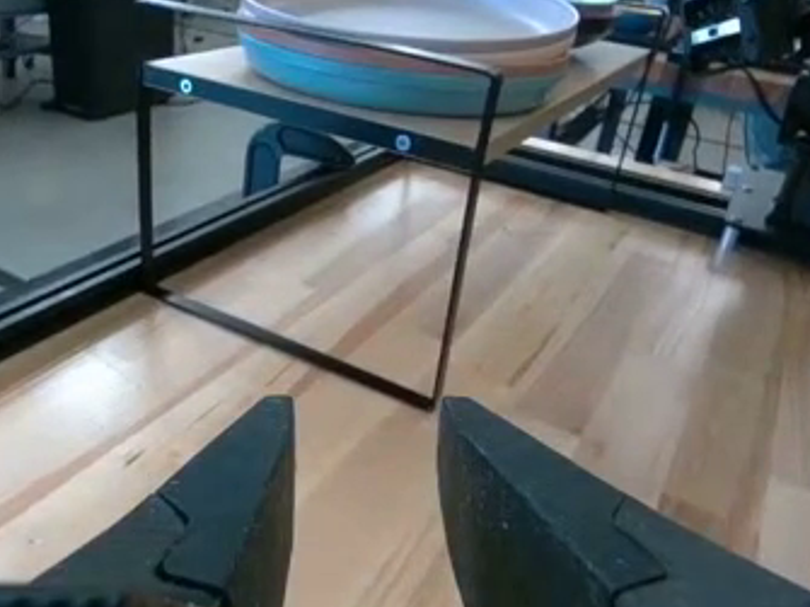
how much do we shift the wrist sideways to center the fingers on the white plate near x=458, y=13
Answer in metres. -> 0.083 m right
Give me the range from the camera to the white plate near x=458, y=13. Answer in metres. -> 0.484 m
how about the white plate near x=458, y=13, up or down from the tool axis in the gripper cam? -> up
